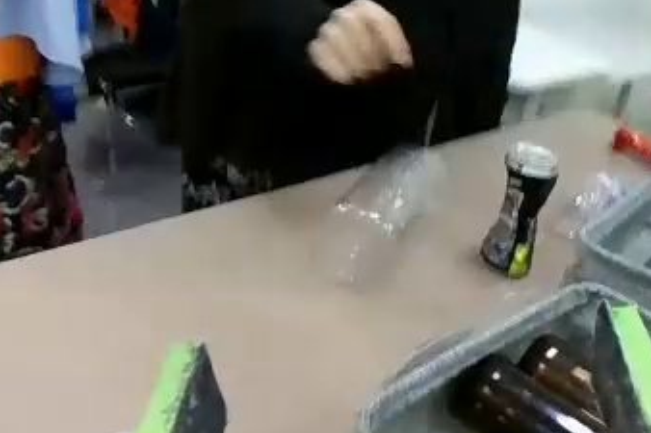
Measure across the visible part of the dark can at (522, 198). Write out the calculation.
Real size ≈ 13.1 cm
Edge pixels: (501, 272), (538, 146)
Apparent size = √((538 - 501)² + (272 - 146)²) = 131 px
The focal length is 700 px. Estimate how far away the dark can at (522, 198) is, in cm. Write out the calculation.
Depth = focal length × real size / apparent size = 700 × 13.1 / 131 = 70.0 cm
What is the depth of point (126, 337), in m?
0.50
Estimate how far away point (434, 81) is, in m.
1.01
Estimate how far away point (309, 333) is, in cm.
55.0
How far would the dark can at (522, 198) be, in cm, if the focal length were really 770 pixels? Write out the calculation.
Depth = focal length × real size / apparent size = 770 × 13.1 / 131 = 77.0 cm
